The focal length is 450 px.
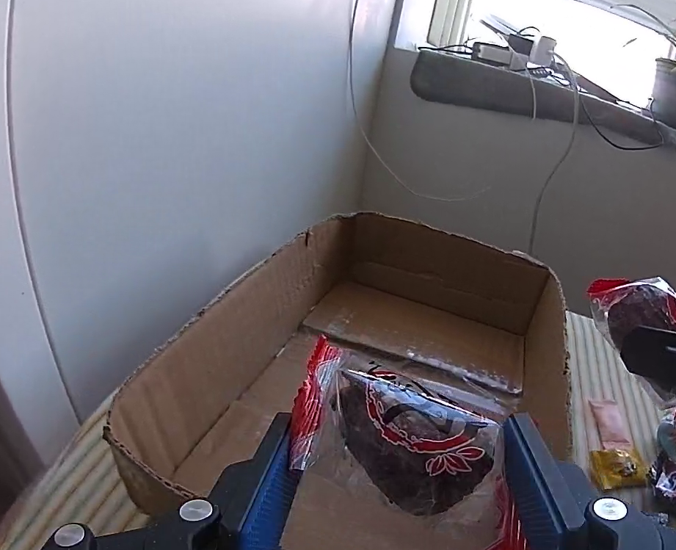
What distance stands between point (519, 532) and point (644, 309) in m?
0.109

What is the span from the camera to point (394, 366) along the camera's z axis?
0.279m

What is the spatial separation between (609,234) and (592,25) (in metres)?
0.932

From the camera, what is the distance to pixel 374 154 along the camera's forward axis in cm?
72.3

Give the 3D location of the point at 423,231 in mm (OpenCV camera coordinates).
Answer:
(63, -33, 333)

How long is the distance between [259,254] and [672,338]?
1.239 ft

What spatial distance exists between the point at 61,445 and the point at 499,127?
0.669 m

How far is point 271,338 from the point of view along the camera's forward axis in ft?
0.889

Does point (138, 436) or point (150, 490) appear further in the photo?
point (138, 436)

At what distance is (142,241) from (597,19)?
1.461 m

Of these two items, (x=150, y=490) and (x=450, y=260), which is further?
(x=450, y=260)

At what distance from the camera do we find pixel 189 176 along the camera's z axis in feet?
0.960

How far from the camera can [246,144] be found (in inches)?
14.05

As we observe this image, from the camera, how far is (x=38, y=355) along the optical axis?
0.605 ft

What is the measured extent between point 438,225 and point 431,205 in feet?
0.113

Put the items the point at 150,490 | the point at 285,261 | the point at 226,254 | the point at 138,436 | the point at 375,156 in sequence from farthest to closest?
the point at 375,156 > the point at 226,254 > the point at 285,261 > the point at 138,436 > the point at 150,490

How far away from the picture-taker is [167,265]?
0.971ft

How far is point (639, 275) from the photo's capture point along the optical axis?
0.636 metres

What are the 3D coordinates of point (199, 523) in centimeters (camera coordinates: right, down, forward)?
(-2.7, 4.5, 7.2)

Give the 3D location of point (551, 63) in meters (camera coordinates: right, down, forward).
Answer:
(0.333, -0.353, 0.617)

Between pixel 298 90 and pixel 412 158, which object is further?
pixel 412 158

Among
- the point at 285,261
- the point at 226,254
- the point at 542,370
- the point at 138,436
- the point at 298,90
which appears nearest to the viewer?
the point at 138,436

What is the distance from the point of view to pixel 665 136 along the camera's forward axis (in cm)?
54.0
